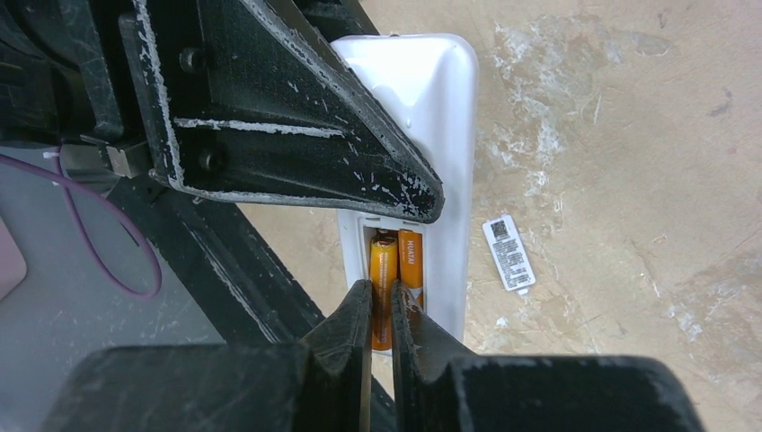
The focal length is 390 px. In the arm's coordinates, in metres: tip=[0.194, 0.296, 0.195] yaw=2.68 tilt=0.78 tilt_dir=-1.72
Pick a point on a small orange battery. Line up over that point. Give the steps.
Small orange battery: at (385, 256)
Going straight down, the gripper lands at: (449, 237)
Offset right in the picture ≈ 0.004 m
Offset up in the picture ≈ 0.014 m (as if seen from straight overhead; perspective puts the point's pixel below the landing spot)
Picture right, in the arm's axes = (cos(yaw), sin(yaw)) = (cos(2.68), sin(2.68)) = (-0.895, 0.445)
Picture up, in the arm's axes = (-sin(yaw), cos(yaw)) = (-0.445, -0.895)
Move = offset right * picture right + offset up * picture up = 0.004 * (-0.895, 0.445) + 0.014 * (-0.445, -0.895) = (-0.010, -0.011) m
New position = tip + move = (0.194, 0.296) + (-0.010, -0.011) = (0.184, 0.285) m
Length of the move = sqrt((-0.010)^2 + (-0.011)^2) = 0.015 m
Lined up before the move (within 0.02 m)? 0.015 < 0.02, so yes
